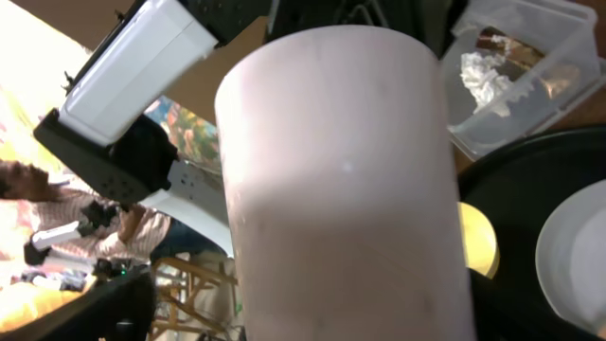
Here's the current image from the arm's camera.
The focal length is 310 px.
By how much should the gripper move forward to bring its tips level with the pale round plate at (571, 244)? (in inches) ~7.6 inches.
Where is the pale round plate at (571, 244) left-right relative to the gripper fingers, and how far? (in inches) Right 11.4 inches.
